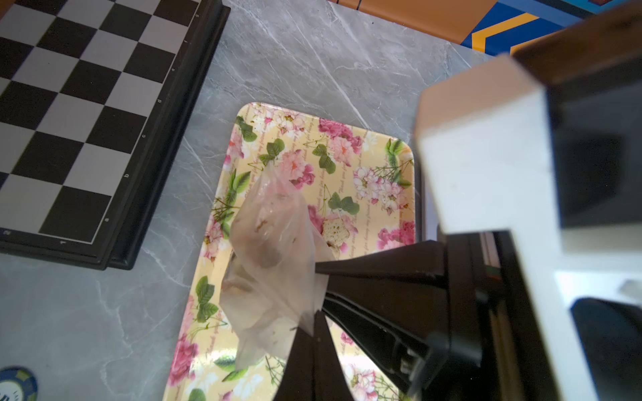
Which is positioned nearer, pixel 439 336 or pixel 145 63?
pixel 439 336

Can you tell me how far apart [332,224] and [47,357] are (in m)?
0.252

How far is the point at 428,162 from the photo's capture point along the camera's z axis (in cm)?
4.5

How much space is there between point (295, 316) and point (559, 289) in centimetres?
7.9

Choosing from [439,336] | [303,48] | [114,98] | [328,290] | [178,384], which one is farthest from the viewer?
[303,48]

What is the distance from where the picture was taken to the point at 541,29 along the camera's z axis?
376 mm

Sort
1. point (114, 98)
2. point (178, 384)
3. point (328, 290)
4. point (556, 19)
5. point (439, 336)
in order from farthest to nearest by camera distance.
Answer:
point (556, 19) → point (114, 98) → point (178, 384) → point (328, 290) → point (439, 336)

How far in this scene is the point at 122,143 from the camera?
0.191 meters

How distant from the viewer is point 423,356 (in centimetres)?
8.3

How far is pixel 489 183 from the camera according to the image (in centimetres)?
4.2

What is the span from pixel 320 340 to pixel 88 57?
0.294m

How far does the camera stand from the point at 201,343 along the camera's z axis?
7.56 inches

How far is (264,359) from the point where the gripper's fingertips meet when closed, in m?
0.139

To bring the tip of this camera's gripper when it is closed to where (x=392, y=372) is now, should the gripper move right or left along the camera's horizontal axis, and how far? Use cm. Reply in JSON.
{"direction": "right", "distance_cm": 3.9}

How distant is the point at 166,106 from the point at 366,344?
24.0 centimetres

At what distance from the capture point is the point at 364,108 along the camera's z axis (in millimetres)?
303

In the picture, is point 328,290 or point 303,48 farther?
point 303,48

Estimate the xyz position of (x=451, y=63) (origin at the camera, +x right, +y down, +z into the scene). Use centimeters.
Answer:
(22.3, -20.3, 36.5)

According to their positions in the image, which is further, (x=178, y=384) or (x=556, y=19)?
(x=556, y=19)

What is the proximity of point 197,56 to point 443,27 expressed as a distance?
0.403 meters

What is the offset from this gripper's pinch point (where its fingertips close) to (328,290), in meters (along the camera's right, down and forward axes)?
(0.007, -0.007, 0.016)

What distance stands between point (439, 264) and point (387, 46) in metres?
0.352

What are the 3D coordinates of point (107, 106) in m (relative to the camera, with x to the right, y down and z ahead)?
(-0.180, -0.074, 0.197)

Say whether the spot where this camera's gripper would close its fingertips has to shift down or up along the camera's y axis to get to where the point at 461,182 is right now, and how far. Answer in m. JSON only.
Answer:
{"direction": "up", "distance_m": 0.053}

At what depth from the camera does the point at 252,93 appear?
273 mm

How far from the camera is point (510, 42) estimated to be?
399mm

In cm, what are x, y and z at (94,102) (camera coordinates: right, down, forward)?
(-19.1, -7.7, 19.5)
